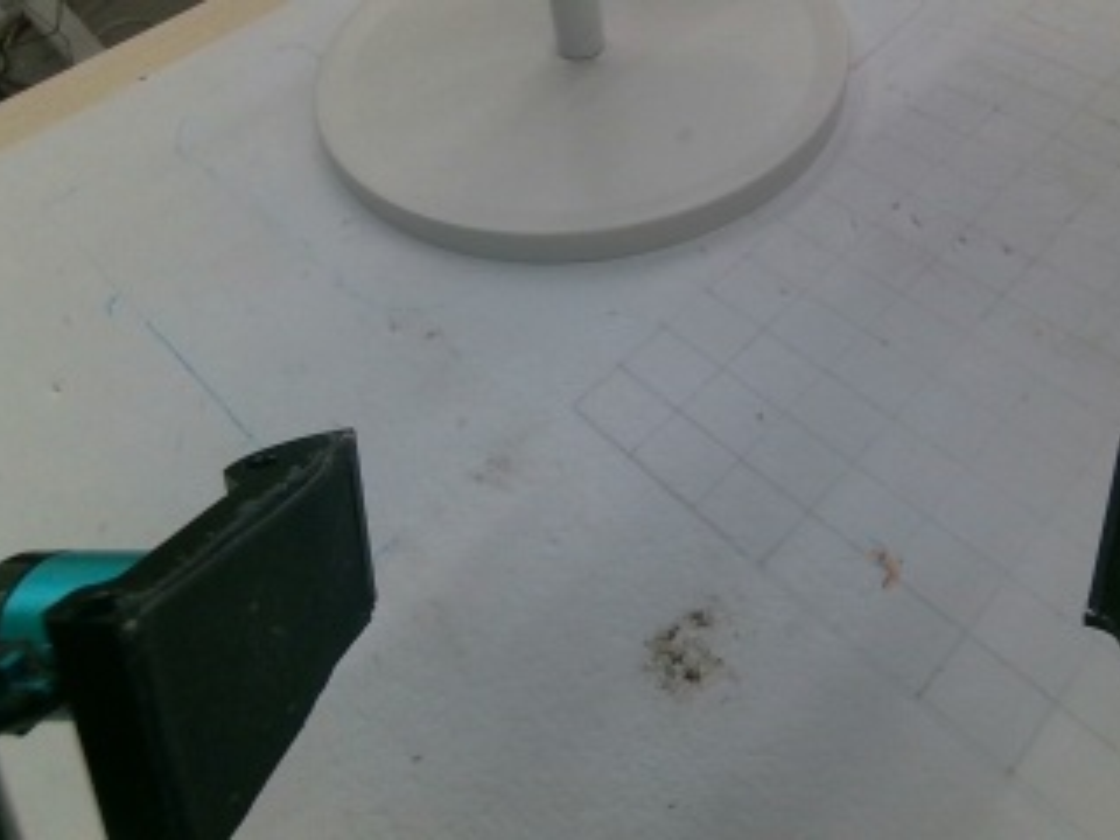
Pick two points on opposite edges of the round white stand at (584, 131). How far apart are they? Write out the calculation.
Physical span ≈ 19.0 cm
Opposite edges: (323, 131), (831, 131)
Span in the image = 831 - 323 = 508 px
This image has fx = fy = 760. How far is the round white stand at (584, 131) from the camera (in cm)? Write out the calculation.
Distance from the camera = focal length · physical span / span in the image = 760 · 19.0 / 508 = 28.4 cm
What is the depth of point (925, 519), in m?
0.203
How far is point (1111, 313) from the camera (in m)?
0.234
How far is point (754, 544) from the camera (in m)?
0.202
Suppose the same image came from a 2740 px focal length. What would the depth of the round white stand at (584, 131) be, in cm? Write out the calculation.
Distance from the camera = focal length · physical span / span in the image = 2740 · 19.0 / 508 = 102.5 cm
